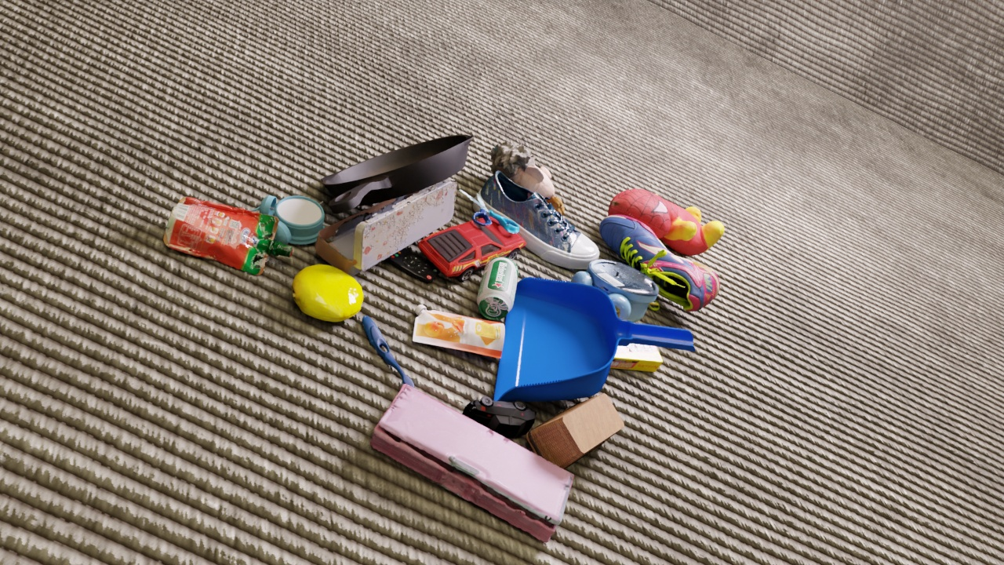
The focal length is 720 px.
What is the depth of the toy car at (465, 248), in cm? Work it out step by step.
Opposite edges: (440, 272), (518, 234)
True size ≈ 13.5 cm
Size in the image = √((518 − 440)² + (272 − 234)²) = 87 px
Distance from the camera = focal length × true size ÷ size in the image = 720 × 13.5 ÷ 87 = 111.7 cm
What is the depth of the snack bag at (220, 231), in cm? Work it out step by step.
Opposite edges: (169, 216), (291, 255)
True size ≈ 16.7 cm
Size in the image = √((291 − 169)² + (255 − 216)²) = 128 px
Distance from the camera = focal length × true size ÷ size in the image = 720 × 16.7 ÷ 128 = 93.9 cm
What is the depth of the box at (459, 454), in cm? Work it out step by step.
Opposite edges: (384, 413), (564, 511)
True size ≈ 23.5 cm
Size in the image = √((564 − 384)² + (511 − 413)²) = 205 px
Distance from the camera = focal length × true size ÷ size in the image = 720 × 23.5 ÷ 205 = 82.5 cm
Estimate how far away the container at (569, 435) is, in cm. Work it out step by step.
Opposite edges: (537, 454), (616, 410)
True size ≈ 11.3 cm
Size in the image = √((616 − 537)² + (454 − 410)²) = 90 px
Distance from the camera = focal length × true size ÷ size in the image = 720 × 11.3 ÷ 90 = 90.4 cm
